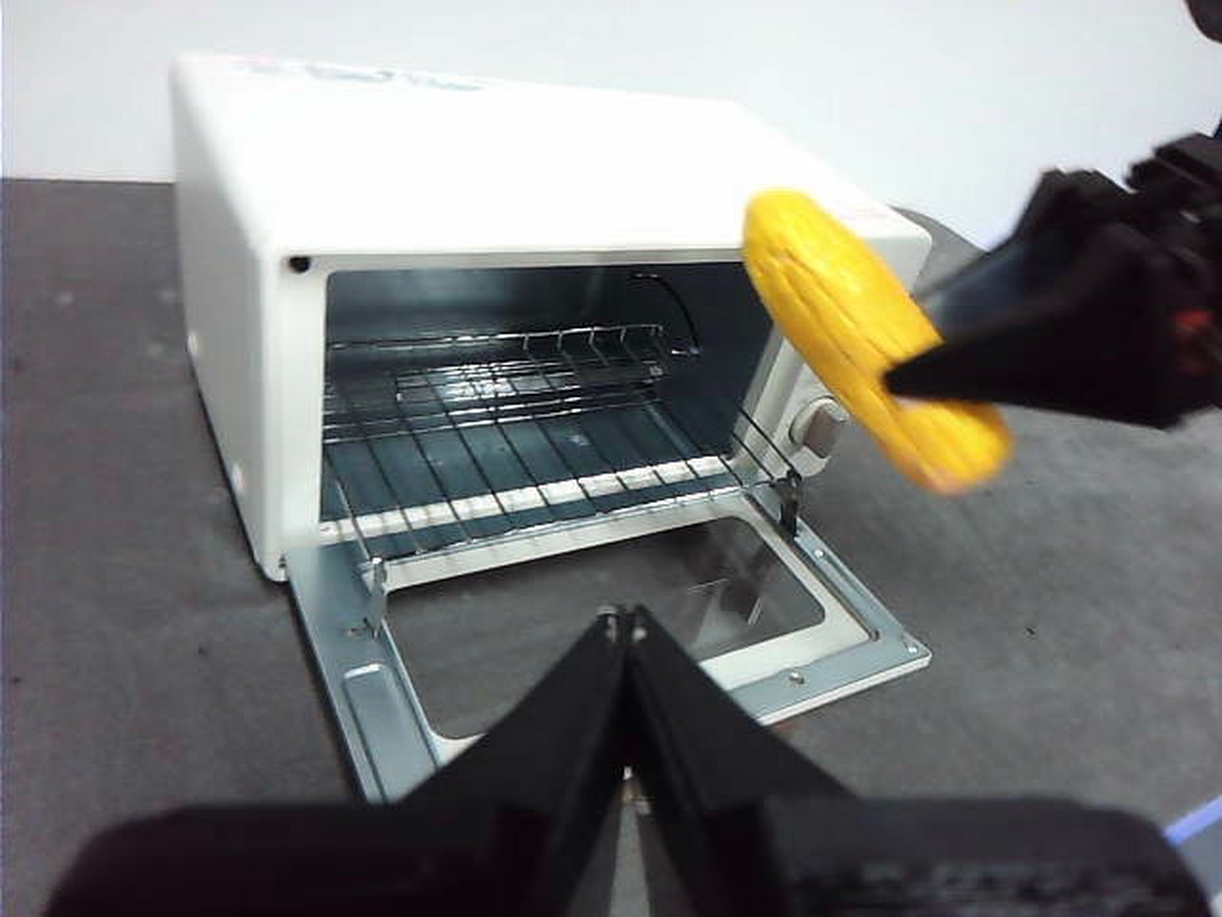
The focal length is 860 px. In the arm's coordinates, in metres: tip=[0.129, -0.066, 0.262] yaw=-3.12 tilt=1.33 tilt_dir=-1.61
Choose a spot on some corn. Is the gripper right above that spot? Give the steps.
Corn: at (869, 344)
Going straight down, the gripper lands: below the picture
Gap right in the picture ≈ 0.086 m
Gap up in the picture ≈ 0.171 m
Picture right, in the arm's axes = (cos(yaw), sin(yaw)) = (cos(-3.12), sin(-3.12)) = (-1.000, -0.022)
Picture up, in the arm's axes = (-sin(yaw), cos(yaw)) = (0.022, -1.000)
Move = gap right × picture right + gap up × picture up = 0.086 × (-1.000, -0.022) + 0.171 × (0.022, -1.000) = (-0.082, -0.173) m
New position = tip + move = (0.129, -0.066) + (-0.082, -0.173) = (0.047, -0.239) m
Length of the move = √((-0.082)² + (-0.173)²) = 0.191 m
Lined up (within 0.02 m)? 0.191 ≥ 0.02, so no
